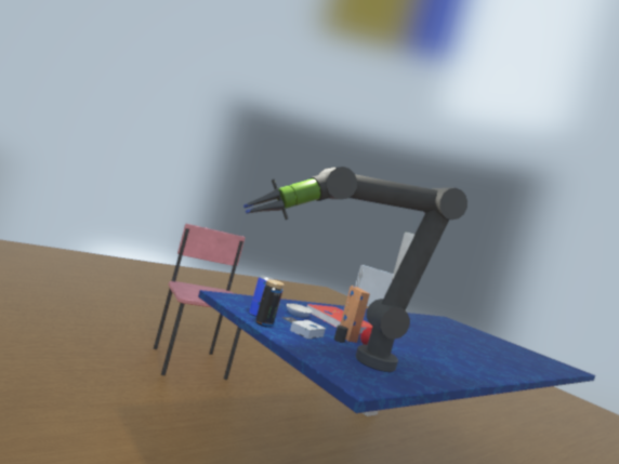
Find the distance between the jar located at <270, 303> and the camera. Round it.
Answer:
The estimated depth of the jar located at <270, 303> from the camera is 129 cm.
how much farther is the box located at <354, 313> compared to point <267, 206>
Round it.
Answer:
Relative to the camera, the box located at <354, 313> is deeper than point <267, 206> by 31 cm.
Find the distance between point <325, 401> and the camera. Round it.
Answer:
The depth of point <325, 401> is 263 cm.
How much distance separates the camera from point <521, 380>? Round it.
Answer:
In this image, the depth of point <521, 380> is roughly 153 cm.
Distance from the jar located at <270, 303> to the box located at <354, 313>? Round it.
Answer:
From the box located at <354, 313> to the jar located at <270, 303> it is 30 cm.
